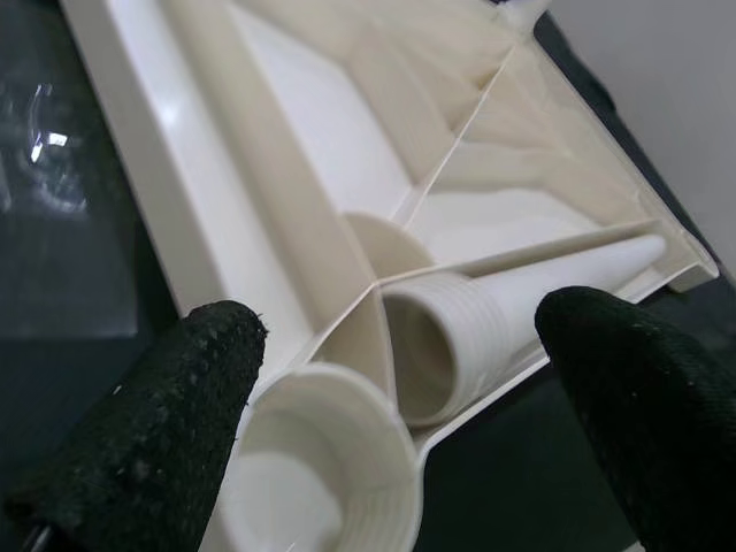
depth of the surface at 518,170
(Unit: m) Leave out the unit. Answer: 0.35
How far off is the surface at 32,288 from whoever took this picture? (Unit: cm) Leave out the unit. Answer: 15
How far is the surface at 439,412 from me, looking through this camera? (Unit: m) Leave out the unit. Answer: 0.16
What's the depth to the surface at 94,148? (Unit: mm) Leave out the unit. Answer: 184
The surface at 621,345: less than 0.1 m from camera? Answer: Yes
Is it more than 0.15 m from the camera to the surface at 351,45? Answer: Yes
